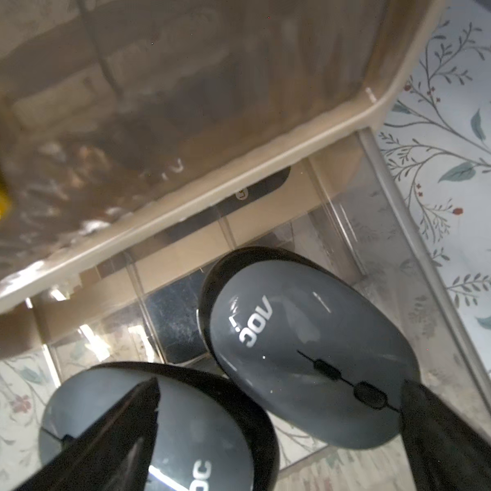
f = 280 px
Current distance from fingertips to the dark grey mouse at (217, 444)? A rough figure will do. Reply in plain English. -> roughly 4 centimeters
